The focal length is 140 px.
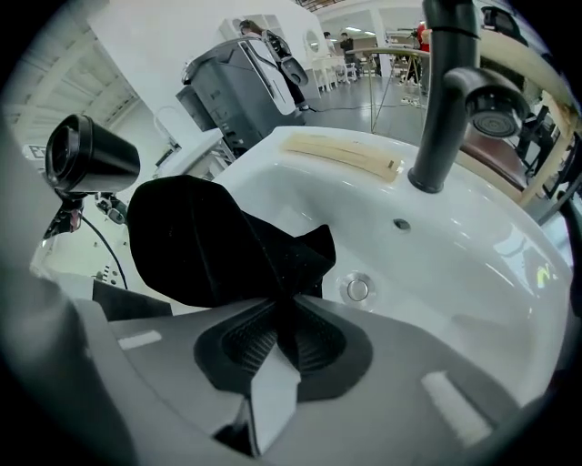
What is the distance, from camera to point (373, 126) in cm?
99.6

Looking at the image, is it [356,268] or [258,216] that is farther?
[258,216]

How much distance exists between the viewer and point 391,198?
141 mm

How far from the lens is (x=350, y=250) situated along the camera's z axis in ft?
0.79

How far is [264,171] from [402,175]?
0.24 m

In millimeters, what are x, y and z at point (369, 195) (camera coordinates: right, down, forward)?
(104, -43, 158)

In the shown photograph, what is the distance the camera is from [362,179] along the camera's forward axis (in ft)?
0.54

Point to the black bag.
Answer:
[213,238]

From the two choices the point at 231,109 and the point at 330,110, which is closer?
the point at 231,109

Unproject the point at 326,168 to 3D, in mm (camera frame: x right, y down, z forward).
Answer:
(60, -93, 199)

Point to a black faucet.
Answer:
(443, 99)

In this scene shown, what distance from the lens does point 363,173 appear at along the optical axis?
0.17 meters

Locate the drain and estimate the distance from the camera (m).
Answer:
(358, 288), 0.214 m

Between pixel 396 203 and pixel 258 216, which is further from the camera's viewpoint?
pixel 258 216

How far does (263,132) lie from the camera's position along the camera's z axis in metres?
1.06

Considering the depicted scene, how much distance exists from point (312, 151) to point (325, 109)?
213.9cm

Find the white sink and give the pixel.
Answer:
(472,264)

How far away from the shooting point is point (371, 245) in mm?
200

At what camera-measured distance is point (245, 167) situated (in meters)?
0.29

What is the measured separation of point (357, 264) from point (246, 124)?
51.12 inches

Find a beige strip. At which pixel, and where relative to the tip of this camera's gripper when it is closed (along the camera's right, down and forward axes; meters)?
(341, 153), offset (0.089, -0.170, 0.083)

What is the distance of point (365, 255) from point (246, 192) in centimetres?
25.5
